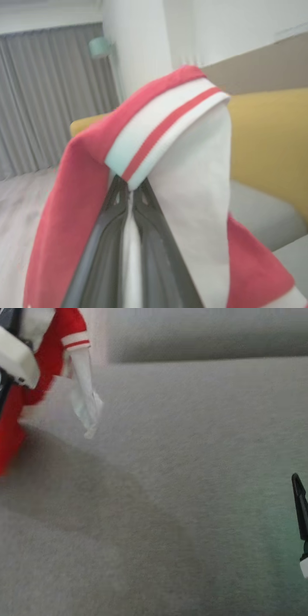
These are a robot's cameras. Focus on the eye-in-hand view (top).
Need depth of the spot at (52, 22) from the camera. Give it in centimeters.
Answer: Approx. 304.7 cm
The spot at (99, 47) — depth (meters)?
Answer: Approx. 2.878 m
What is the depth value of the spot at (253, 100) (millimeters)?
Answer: Approx. 902 mm
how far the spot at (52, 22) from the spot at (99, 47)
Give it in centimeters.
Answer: Approx. 94.9 cm
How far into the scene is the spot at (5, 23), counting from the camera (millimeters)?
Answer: Approx. 2787 mm
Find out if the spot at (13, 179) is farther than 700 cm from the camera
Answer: No
